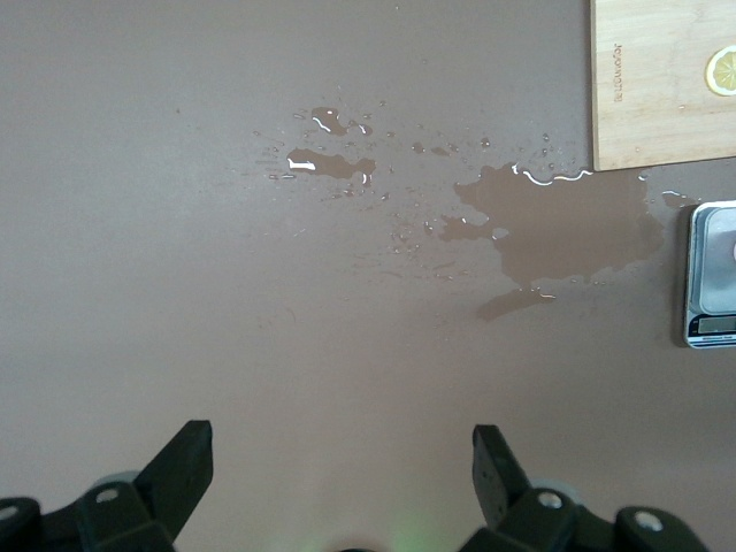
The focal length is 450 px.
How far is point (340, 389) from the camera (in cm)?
65.8
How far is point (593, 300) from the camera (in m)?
0.630
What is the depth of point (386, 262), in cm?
62.2
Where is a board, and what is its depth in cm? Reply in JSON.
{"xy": [658, 114], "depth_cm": 56.9}
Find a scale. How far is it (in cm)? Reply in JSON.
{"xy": [711, 250], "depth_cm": 57.9}
